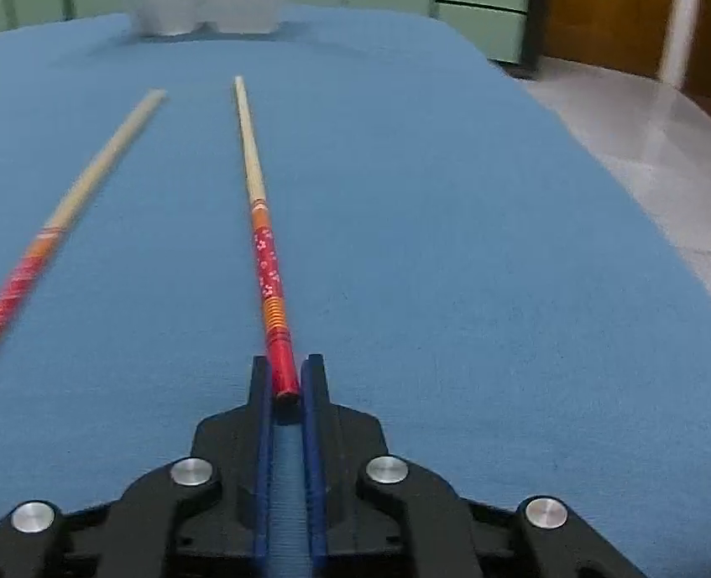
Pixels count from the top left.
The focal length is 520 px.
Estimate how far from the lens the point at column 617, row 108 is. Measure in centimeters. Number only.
186.5
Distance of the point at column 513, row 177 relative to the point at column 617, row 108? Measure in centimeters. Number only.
204.8
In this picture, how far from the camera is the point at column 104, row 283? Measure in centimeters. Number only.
15.7
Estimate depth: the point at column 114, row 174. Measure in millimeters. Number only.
211
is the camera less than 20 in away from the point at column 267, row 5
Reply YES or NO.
YES.
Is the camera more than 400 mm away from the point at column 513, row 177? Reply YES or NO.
NO.
